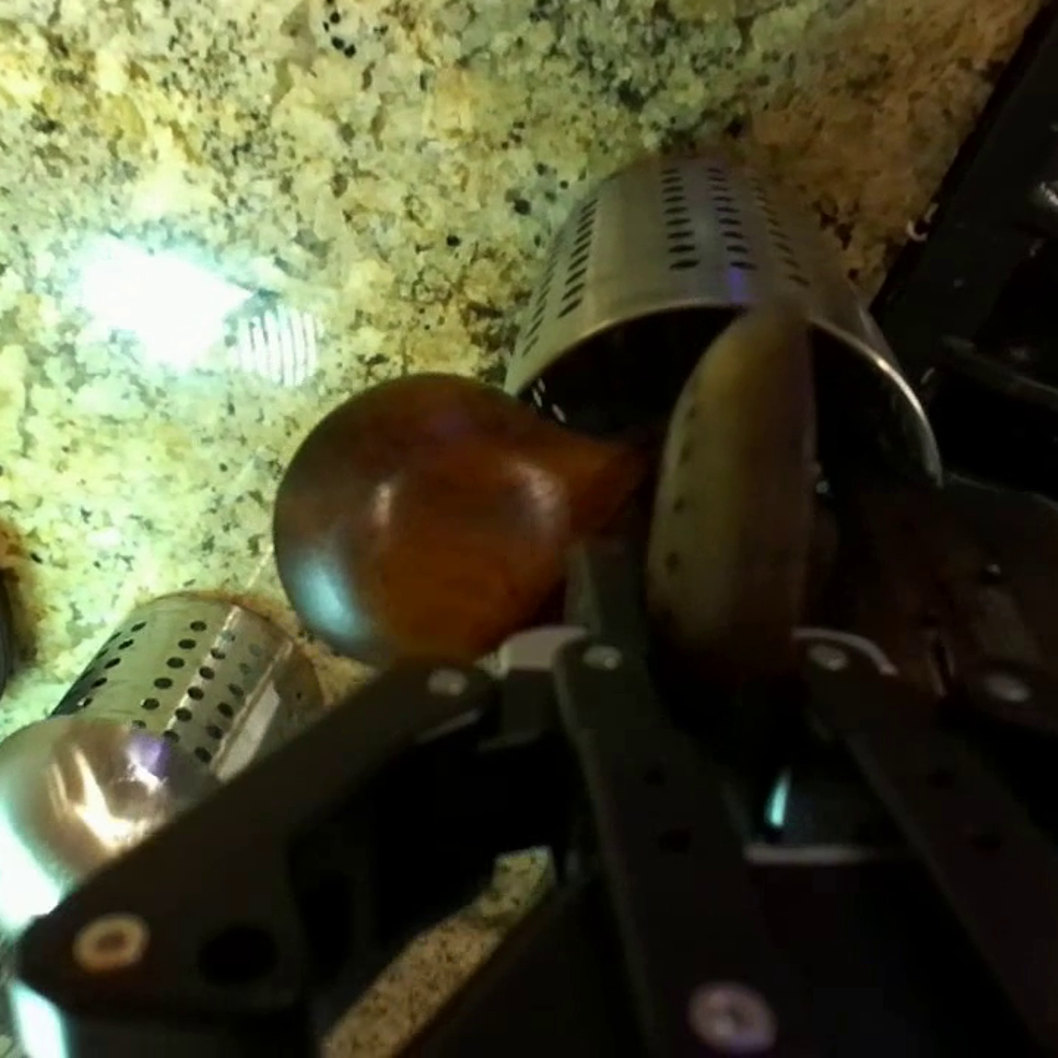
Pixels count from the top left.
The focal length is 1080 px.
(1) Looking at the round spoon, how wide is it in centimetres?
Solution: The physical width of the round spoon comes out to 6.8 cm.
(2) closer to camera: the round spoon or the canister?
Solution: The round spoon and the canister differ in depth, and the closer of them is the round spoon.
